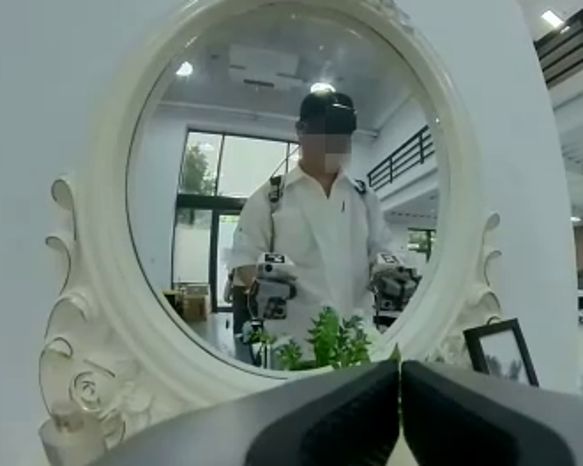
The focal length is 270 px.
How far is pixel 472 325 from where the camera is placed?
33.0 cm

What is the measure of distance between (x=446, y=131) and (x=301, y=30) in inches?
12.35

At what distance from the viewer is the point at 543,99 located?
48.4 cm

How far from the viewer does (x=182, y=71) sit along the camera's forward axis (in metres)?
0.38

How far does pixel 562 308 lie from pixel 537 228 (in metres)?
0.22

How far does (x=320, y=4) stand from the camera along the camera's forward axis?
1.298 feet

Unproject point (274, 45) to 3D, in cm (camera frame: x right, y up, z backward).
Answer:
(-4.9, 31.0, -41.0)

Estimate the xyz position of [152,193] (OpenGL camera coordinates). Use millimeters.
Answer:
(-183, 49, -360)

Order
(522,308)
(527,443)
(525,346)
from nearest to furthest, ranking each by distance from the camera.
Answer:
(527,443) → (525,346) → (522,308)

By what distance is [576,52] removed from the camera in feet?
4.81

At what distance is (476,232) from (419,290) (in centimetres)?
13.1

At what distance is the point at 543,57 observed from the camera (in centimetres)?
194.3

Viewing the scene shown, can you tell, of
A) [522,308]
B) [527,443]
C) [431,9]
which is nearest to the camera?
[527,443]

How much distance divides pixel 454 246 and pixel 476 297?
0.09 metres

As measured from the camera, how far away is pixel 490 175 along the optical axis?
0.39 meters

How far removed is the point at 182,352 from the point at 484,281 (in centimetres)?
42.8

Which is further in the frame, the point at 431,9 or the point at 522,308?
the point at 431,9

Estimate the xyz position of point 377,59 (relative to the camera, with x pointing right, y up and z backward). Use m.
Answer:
(0.132, 0.319, -0.414)

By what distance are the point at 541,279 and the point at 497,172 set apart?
257 millimetres

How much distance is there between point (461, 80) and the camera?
1.358ft

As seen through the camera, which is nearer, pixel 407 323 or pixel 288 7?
pixel 407 323

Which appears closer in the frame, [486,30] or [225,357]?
[225,357]

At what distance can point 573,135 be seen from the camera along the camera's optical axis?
1770 millimetres
